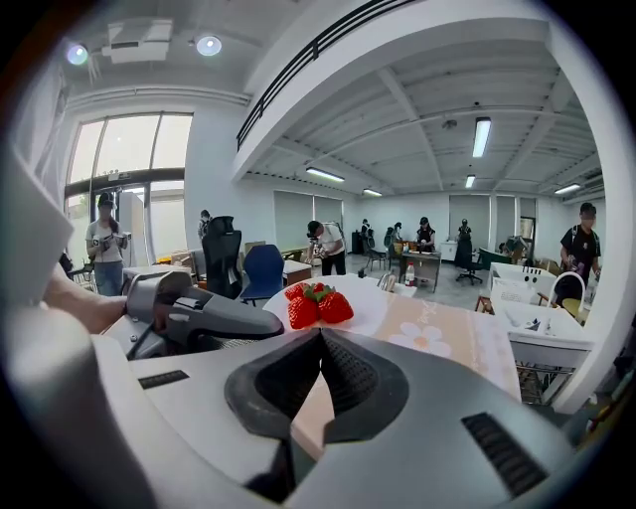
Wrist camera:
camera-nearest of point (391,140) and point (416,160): Point (391,140).
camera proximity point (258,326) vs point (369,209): Point (258,326).
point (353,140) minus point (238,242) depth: 76 cm.
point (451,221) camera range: 432 cm.
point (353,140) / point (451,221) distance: 467 cm.
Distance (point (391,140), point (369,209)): 381 cm.
